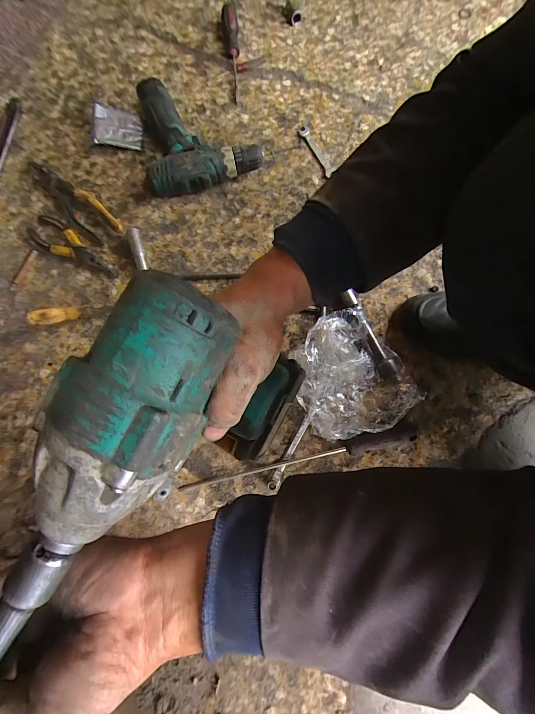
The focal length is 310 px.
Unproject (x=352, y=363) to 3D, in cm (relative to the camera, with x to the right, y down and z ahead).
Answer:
(12.8, 0.9, 46.6)

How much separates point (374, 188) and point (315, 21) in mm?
735

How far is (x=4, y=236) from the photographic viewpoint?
51.8cm

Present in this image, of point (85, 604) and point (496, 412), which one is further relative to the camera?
point (496, 412)

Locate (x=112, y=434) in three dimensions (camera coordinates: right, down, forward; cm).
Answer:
(-6.0, 3.0, 12.0)

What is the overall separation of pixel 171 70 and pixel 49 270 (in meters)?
0.447

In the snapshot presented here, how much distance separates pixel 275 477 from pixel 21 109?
78.0 cm

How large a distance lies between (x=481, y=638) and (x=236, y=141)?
0.696m

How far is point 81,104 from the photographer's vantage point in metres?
0.572

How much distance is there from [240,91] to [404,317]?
0.528 meters

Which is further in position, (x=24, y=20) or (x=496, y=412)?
(x=24, y=20)

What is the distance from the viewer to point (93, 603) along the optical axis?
0.537ft

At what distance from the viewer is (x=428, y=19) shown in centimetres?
65.6

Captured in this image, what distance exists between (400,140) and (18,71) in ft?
2.549

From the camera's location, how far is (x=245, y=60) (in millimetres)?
608

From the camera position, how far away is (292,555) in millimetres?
162

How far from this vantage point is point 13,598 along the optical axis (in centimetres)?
13.4

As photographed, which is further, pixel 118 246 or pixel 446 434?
pixel 118 246

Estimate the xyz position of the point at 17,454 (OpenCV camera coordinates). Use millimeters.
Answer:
(-368, 143, 456)

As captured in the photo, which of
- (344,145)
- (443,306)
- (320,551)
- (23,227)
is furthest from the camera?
(344,145)

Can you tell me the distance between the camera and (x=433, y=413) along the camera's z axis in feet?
1.559

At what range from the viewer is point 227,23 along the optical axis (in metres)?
0.609

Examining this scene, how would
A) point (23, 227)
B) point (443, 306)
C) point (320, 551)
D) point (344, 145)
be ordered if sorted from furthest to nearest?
point (344, 145), point (23, 227), point (443, 306), point (320, 551)
